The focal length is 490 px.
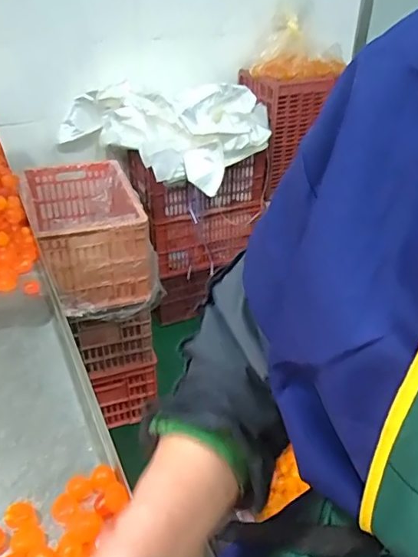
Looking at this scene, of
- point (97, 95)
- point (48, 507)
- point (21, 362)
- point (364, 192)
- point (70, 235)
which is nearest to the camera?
point (364, 192)

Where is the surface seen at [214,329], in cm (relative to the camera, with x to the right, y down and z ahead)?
(0.5, 4.4, 42.0)

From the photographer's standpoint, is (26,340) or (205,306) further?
(26,340)

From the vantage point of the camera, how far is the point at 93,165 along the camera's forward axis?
5.056 feet

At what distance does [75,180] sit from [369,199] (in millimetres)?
1429

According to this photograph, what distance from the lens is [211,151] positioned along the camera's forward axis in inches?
64.40

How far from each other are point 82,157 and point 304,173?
1.65 meters

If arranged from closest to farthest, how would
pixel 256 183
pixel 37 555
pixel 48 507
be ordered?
pixel 37 555, pixel 48 507, pixel 256 183

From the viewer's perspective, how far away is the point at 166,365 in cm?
203.0

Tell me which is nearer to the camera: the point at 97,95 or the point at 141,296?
the point at 141,296

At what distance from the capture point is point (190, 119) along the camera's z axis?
1554 millimetres

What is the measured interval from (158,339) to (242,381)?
1690 millimetres

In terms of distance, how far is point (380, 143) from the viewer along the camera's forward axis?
0.24 metres

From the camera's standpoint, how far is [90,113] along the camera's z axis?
5.541 feet

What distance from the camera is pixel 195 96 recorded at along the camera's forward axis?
1563mm

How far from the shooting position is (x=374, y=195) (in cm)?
24.0

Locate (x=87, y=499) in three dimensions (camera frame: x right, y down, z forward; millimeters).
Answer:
(-121, 220, 492)

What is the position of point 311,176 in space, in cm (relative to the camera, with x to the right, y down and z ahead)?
(6.1, -6.1, 29.1)

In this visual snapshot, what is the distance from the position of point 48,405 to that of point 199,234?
1.35m

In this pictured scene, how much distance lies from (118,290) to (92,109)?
0.72 meters

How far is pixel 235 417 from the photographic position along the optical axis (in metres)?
0.36

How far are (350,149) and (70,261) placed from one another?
105.4cm

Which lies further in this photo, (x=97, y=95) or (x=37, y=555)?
(x=97, y=95)
